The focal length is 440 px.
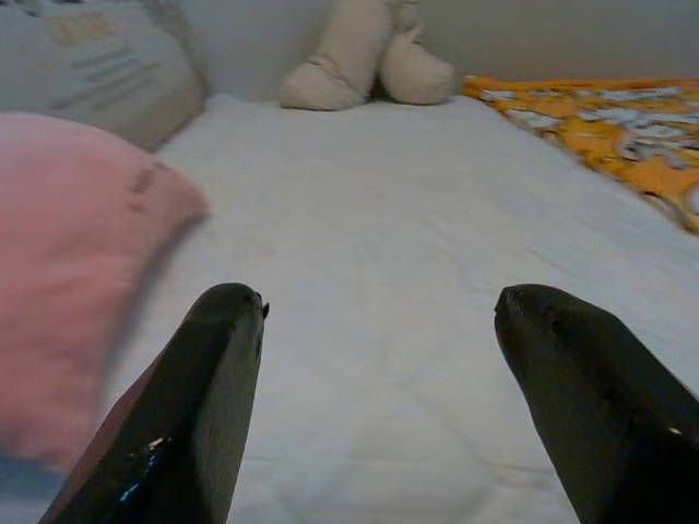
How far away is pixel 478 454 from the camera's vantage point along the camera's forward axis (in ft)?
0.993

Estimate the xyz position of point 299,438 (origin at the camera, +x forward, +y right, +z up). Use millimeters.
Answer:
(306, -34, -124)

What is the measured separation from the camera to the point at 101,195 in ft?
1.288

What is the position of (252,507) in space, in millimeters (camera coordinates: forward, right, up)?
(276, -60, -155)

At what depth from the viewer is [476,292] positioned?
43.9 centimetres

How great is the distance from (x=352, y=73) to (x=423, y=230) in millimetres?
695

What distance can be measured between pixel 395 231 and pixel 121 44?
2.123 feet

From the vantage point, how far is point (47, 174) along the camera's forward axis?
0.372m

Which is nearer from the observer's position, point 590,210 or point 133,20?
point 590,210

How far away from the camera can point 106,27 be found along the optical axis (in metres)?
0.772

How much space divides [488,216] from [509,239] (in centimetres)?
6.2

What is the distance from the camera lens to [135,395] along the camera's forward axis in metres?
0.063

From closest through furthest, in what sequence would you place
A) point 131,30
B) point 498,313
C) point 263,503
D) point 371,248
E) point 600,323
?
point 600,323 < point 498,313 < point 263,503 < point 371,248 < point 131,30

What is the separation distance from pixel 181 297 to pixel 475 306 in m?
0.280

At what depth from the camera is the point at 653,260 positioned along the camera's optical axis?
0.491 m

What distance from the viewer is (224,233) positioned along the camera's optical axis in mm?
540
